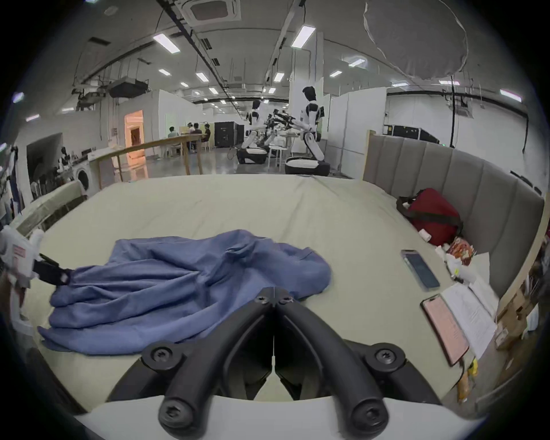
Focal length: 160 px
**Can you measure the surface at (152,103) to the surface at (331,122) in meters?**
6.62

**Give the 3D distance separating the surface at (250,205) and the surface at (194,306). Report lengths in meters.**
0.40

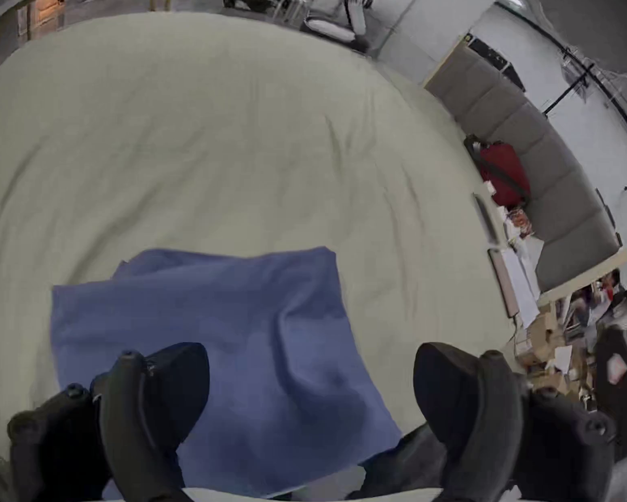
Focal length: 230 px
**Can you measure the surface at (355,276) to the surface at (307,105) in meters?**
0.30

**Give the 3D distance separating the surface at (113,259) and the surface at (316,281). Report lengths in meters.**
0.18

